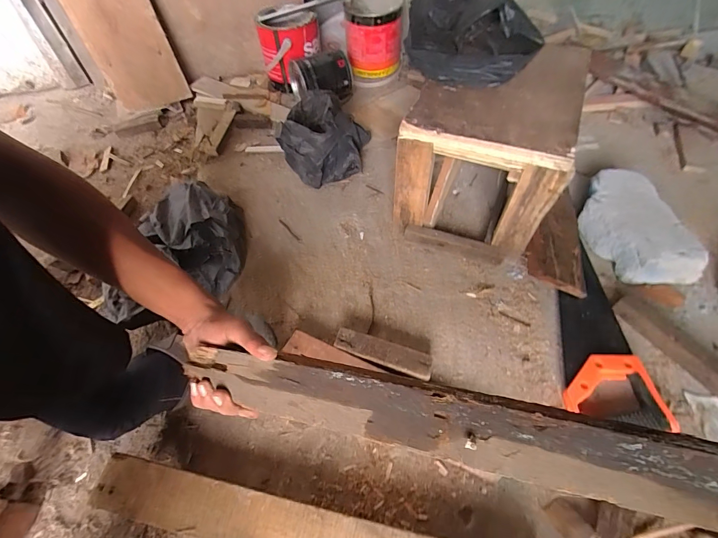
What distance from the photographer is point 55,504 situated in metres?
0.464

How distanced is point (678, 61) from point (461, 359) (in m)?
1.133

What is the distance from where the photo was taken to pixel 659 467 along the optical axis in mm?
269

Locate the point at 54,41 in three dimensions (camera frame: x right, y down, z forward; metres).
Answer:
(-0.832, -0.622, 0.985)

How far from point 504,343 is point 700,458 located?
27.3cm

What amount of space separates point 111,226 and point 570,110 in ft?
1.901

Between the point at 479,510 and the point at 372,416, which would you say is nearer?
the point at 372,416

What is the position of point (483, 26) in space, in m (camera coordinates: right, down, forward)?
(0.196, -0.381, 0.564)

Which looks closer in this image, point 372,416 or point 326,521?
point 372,416

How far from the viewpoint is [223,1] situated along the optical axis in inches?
36.41

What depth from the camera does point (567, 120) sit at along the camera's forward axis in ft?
1.576

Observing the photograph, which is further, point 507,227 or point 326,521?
point 507,227

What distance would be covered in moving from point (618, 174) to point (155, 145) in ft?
3.338

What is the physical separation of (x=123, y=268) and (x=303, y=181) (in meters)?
0.440

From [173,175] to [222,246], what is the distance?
0.334 m

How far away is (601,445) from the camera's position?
0.280 metres

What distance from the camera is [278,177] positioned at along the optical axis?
2.504 ft

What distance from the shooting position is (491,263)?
23.93 inches

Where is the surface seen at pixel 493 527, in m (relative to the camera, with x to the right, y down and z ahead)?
(0.152, 0.292, 0.406)

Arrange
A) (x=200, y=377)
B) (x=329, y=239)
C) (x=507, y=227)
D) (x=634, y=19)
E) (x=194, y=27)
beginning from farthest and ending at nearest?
1. (x=634, y=19)
2. (x=194, y=27)
3. (x=329, y=239)
4. (x=507, y=227)
5. (x=200, y=377)

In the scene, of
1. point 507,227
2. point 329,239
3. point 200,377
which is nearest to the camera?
point 200,377

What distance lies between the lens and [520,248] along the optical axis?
0.579 metres

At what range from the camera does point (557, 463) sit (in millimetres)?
287
